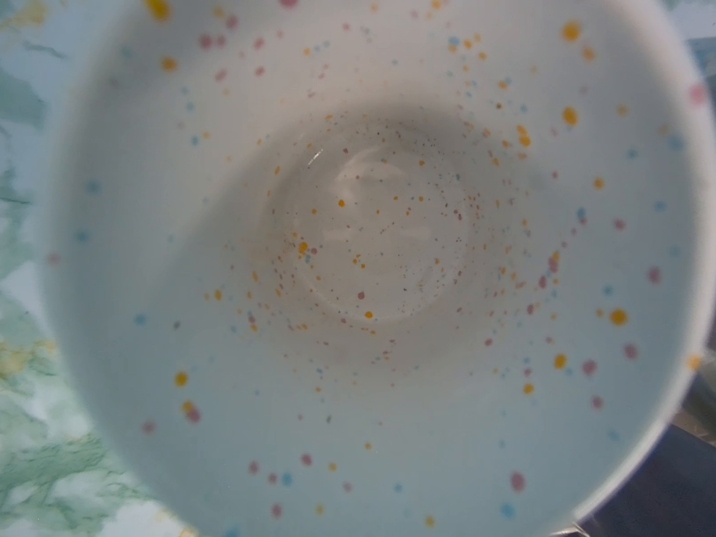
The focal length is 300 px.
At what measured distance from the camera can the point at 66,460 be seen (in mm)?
163

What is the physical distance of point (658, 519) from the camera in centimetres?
12.2

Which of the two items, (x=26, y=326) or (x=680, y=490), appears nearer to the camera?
(x=680, y=490)

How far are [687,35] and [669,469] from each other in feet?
0.602

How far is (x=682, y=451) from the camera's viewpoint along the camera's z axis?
0.445 ft

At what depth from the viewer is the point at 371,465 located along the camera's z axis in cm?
6.6

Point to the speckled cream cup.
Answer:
[374,233]

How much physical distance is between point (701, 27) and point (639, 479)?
19.4 cm

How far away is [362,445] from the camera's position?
6.9 centimetres

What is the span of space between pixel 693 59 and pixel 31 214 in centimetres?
29.5

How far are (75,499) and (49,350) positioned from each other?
2.95 inches

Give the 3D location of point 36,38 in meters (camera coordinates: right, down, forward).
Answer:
(-0.120, -0.081, 0.118)

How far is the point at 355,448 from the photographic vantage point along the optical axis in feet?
0.225

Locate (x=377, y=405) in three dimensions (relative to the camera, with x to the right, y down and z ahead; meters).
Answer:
(0.006, 0.033, 0.081)

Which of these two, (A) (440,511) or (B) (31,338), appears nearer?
(A) (440,511)

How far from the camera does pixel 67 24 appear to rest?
11.7 cm

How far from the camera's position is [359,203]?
0.395ft
